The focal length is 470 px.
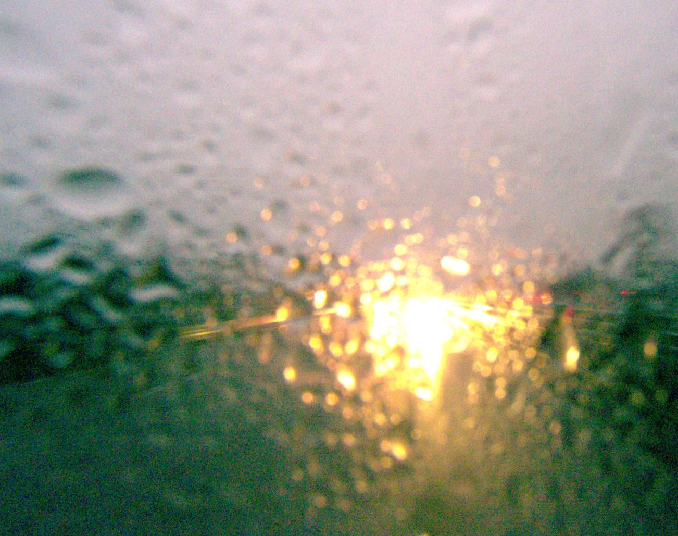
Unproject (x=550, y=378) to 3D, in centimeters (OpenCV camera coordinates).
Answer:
(402, 208, 827)

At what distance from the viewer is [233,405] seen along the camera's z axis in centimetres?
793

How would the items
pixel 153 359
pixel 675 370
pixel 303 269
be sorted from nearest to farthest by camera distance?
pixel 675 370 < pixel 153 359 < pixel 303 269

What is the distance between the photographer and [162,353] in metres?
17.0

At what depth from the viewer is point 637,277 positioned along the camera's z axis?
7133 millimetres

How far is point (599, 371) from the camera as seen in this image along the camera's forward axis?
759 centimetres

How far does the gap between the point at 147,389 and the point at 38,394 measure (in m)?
2.12

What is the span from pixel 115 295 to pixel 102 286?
0.72 metres

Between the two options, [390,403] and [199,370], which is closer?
[390,403]

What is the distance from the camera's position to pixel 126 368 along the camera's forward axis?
45.5 feet

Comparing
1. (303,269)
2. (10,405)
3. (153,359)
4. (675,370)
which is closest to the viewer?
(675,370)

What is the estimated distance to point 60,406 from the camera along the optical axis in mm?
8896

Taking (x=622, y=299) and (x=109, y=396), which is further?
(x=109, y=396)

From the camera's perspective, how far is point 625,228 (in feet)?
23.6

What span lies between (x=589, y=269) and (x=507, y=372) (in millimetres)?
2999

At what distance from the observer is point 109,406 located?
28.0ft

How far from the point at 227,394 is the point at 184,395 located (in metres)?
0.77

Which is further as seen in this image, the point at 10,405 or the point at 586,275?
the point at 10,405

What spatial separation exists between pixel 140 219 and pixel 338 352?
52.1ft

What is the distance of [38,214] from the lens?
2689cm

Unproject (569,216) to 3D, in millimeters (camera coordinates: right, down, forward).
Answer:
(3958, -872, 7616)

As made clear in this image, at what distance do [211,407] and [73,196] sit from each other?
2112 cm

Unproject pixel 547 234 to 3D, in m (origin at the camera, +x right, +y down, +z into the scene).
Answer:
(3.72, -0.61, 7.97)
